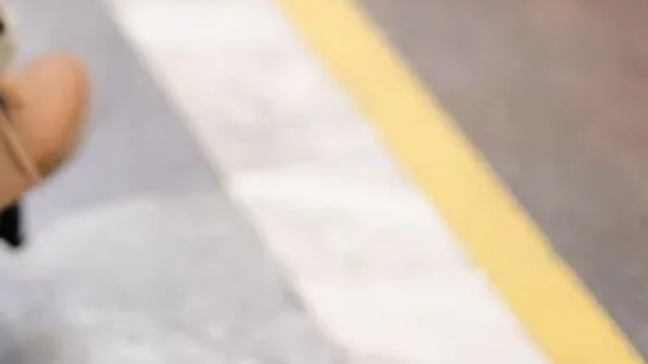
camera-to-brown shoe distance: 2.39 m
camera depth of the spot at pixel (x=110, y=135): 2.77 m
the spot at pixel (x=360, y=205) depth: 2.71 m
